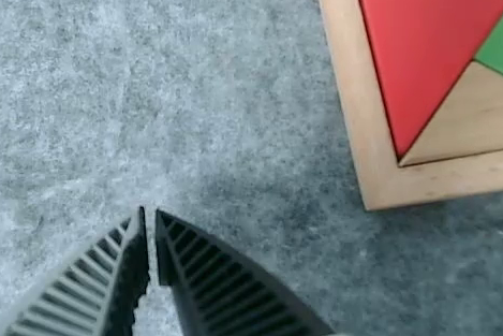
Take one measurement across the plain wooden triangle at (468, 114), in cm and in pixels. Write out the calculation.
Physical size: about 2.0 cm
Edge pixels: (462, 76), (475, 154)
Apparent size = sqrt((475 - 462)^2 + (154 - 76)^2) = 79 px
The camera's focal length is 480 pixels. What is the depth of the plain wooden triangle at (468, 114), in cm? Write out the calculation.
Depth = focal length * physical size / apparent size = 480 * 2.0 / 79 = 12.2 cm
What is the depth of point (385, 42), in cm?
13.1
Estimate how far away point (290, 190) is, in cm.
13.8
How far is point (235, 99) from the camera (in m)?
0.147
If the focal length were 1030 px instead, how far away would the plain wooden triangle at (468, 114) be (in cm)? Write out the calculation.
Depth = focal length * physical size / apparent size = 1030 * 2.0 / 79 = 26.1 cm
